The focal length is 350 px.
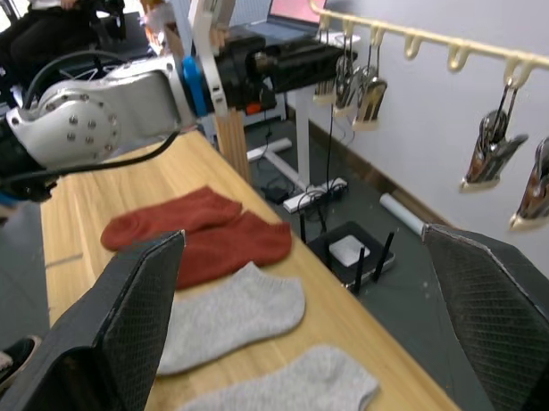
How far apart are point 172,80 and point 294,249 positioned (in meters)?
0.246

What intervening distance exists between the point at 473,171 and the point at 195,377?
0.290 meters

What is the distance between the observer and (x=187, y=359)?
0.326 m

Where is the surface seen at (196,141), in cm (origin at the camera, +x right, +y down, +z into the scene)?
(-15.4, -12.8, 69.0)

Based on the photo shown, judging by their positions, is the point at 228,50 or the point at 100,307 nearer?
the point at 100,307

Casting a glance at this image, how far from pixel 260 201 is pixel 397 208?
0.849m

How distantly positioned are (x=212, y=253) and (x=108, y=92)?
22.6 centimetres

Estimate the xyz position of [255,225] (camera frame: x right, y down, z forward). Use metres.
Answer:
(-0.024, 0.026, 0.461)

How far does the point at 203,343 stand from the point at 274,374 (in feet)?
0.244

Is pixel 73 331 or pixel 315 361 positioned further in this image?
pixel 315 361

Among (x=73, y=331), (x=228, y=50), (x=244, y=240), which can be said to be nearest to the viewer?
(x=73, y=331)

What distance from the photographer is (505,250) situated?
77mm

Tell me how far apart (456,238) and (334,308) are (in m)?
0.294

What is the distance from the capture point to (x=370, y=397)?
0.293 m

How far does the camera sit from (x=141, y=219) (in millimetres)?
494

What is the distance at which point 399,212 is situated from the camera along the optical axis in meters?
1.223

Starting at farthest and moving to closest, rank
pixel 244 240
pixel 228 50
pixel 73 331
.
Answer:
1. pixel 244 240
2. pixel 228 50
3. pixel 73 331

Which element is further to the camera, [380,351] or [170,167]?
[170,167]

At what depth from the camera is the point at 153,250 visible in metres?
0.085

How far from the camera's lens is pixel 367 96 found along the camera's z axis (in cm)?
28.1

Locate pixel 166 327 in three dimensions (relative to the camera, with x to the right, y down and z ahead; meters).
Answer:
(-0.028, 0.032, 0.090)

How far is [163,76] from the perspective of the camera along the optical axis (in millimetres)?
270

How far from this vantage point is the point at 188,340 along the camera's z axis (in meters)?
0.342
